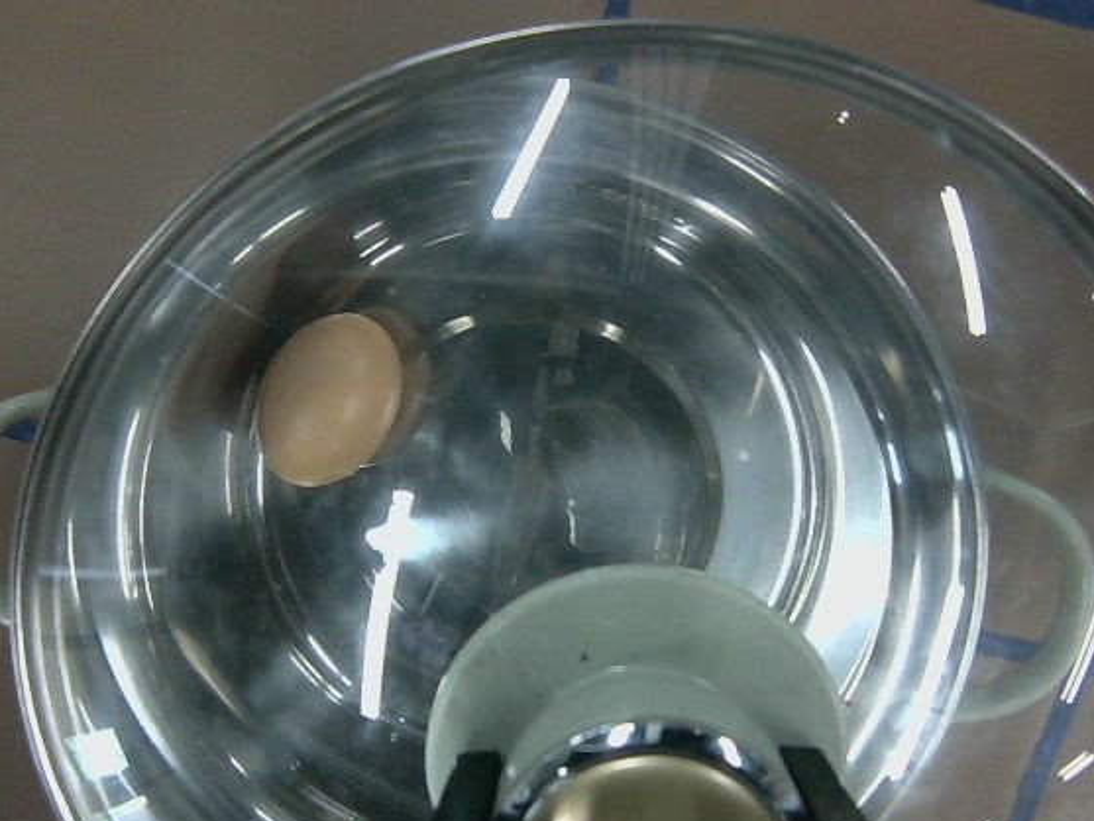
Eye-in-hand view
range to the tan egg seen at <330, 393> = 0.282 m
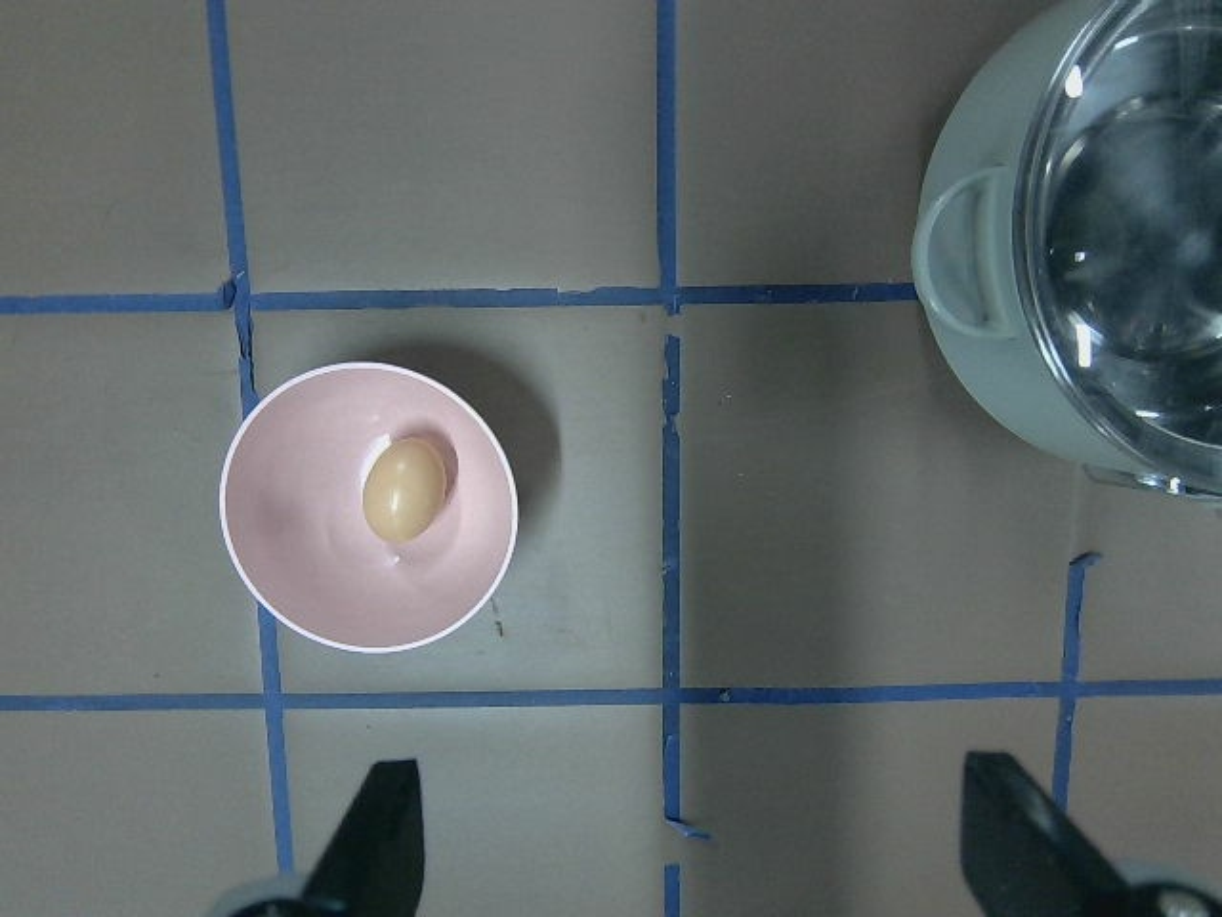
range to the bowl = 0.494 m
